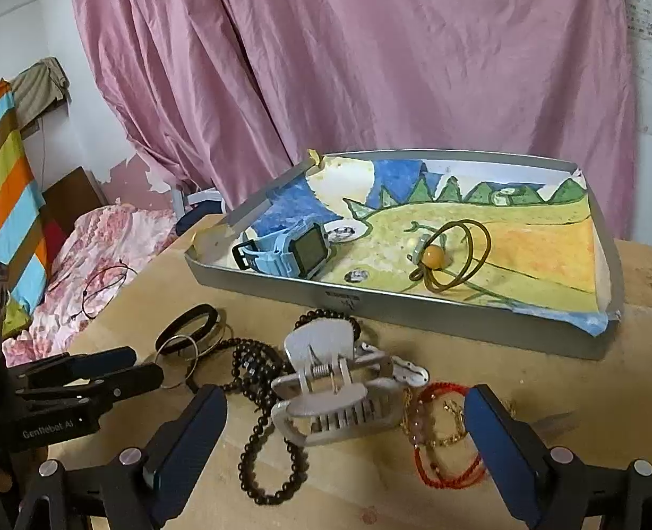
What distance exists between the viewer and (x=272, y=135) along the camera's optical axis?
32.68 inches

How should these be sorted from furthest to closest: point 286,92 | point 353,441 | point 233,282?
1. point 286,92
2. point 233,282
3. point 353,441

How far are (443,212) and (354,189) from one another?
0.423ft

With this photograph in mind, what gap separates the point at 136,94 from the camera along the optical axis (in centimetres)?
108.3

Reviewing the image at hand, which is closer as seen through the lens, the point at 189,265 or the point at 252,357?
the point at 252,357

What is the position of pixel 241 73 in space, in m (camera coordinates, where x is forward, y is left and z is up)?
(0.736, 0.227, 0.509)

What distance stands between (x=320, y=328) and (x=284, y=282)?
0.083 m

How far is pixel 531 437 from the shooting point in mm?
66

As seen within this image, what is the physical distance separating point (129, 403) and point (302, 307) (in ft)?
0.531

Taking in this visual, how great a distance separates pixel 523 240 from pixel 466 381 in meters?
0.142

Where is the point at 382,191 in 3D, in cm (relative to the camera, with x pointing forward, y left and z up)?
(37.3, -6.5, 8.7)

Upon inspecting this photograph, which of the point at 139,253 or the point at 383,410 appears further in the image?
the point at 139,253

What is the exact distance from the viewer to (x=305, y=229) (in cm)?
25.2

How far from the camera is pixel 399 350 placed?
189mm

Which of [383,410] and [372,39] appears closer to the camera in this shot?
[383,410]

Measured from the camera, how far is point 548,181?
0.911ft

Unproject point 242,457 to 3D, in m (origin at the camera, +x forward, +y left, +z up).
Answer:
(0.151, 0.047, -0.103)

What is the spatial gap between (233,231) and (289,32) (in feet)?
2.205

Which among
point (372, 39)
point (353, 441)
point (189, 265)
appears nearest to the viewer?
point (353, 441)

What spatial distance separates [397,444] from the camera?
141 millimetres

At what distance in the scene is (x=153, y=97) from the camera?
3.311 ft

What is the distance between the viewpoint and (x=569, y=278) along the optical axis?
183mm

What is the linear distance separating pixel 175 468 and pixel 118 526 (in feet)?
0.089
